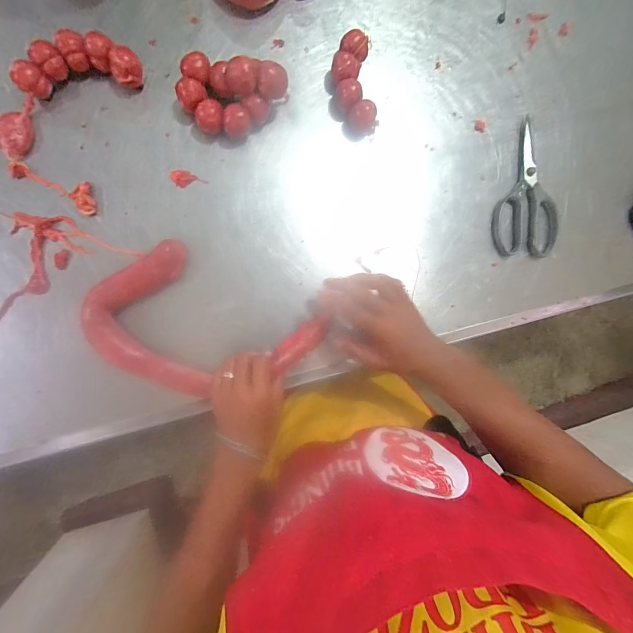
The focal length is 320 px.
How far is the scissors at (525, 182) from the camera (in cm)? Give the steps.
Edge pixels: (528, 116), (528, 254)
Physical size across the view ≈ 20.6 cm
Size in pixels = 254 − 116 = 138 px
Distance = focal length × physical size / size in pixels = 320 × 20.6 / 138 = 47.8 cm
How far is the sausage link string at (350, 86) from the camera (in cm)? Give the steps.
Edge pixels: (346, 32), (358, 139)
Physical size across the view ≈ 14.3 cm
Size in pixels = √((358 − 346)² + (139 − 32)²) = 108 px
Distance = focal length × physical size / size in pixels = 320 × 14.3 / 108 = 42.4 cm
